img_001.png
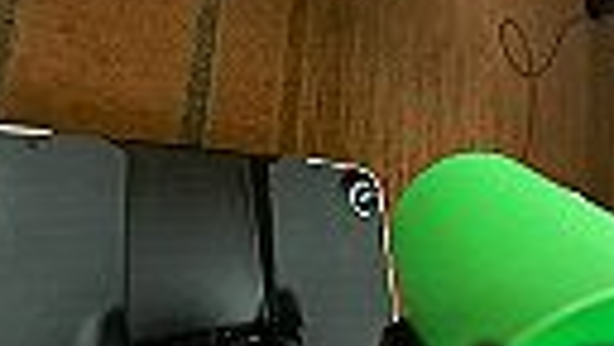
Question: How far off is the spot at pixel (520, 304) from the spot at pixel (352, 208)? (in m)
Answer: 0.579

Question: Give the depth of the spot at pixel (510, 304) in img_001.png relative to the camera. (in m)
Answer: 0.143

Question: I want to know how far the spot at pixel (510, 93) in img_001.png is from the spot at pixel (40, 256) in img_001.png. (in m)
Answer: 1.647

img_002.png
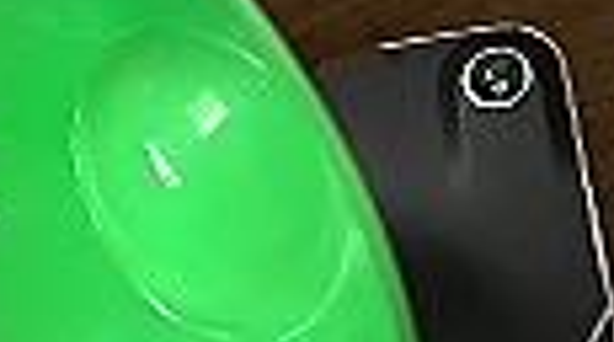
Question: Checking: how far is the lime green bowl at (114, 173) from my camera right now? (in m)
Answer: 0.184

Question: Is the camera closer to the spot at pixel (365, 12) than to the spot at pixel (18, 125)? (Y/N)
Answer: N

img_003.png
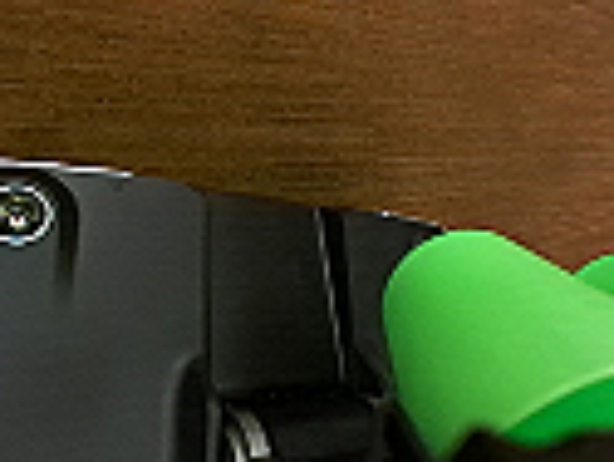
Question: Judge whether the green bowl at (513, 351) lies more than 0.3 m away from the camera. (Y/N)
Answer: N

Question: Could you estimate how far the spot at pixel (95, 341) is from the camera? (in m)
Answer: 0.426

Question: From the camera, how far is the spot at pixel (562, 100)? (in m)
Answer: 1.414

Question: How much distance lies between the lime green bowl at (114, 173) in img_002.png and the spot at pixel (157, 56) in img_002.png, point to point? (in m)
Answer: 0.049

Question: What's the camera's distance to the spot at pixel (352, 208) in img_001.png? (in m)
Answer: 0.719

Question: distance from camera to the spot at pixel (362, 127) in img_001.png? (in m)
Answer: 1.138

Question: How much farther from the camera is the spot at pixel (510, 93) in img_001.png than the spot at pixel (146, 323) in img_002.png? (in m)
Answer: 1.459

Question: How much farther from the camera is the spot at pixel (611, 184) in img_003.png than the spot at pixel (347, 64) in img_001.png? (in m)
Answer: 0.333

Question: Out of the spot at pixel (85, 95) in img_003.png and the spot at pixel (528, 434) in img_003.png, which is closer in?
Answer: spot at pixel (528, 434) in img_003.png

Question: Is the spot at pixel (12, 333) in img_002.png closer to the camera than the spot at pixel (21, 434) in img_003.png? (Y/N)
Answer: Y

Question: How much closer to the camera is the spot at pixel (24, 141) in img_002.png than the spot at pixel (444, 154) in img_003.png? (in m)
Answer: 0.932

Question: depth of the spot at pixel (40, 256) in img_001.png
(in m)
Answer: 0.459

